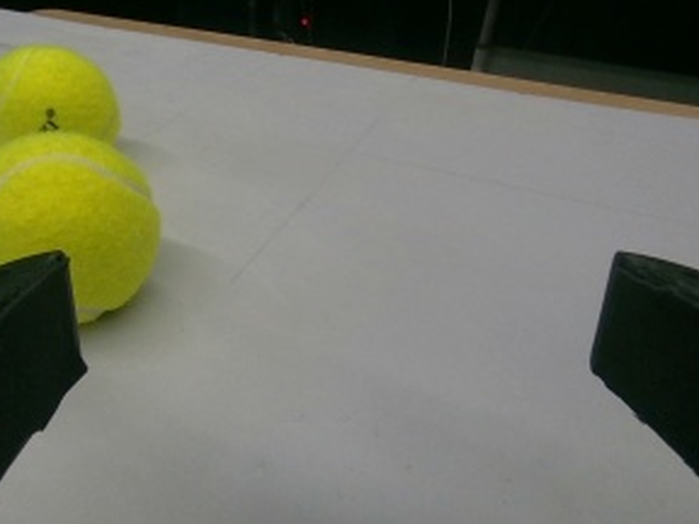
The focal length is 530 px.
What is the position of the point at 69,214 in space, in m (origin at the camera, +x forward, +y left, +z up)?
(0.147, 0.083, 0.014)

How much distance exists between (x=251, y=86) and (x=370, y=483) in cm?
31.9

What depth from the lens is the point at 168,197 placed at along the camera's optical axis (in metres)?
0.256

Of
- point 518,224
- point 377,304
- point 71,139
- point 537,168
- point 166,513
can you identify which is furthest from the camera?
point 537,168

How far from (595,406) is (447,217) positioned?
113 mm

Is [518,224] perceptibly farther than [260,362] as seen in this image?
Yes

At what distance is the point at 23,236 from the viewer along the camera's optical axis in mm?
142

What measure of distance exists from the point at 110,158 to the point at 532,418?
0.158 metres

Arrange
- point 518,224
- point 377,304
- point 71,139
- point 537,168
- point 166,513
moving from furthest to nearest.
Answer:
point 537,168, point 518,224, point 377,304, point 71,139, point 166,513

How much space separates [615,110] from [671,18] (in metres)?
1.208

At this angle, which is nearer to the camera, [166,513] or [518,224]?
[166,513]

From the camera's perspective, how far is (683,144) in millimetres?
355

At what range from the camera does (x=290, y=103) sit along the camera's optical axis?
1.195 feet

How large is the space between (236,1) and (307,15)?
18.33 inches

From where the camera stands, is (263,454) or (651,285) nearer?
(651,285)

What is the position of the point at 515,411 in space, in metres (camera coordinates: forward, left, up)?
(0.174, -0.052, -0.047)

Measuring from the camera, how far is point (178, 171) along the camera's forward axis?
0.279 m

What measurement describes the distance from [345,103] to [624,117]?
192 mm

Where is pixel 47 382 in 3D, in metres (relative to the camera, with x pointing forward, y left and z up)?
(0.072, 0.044, -0.017)

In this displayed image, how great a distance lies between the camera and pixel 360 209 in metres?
0.262

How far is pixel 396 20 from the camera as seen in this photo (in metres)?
1.646

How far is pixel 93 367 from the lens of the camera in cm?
16.9

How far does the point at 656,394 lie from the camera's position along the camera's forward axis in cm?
8.0
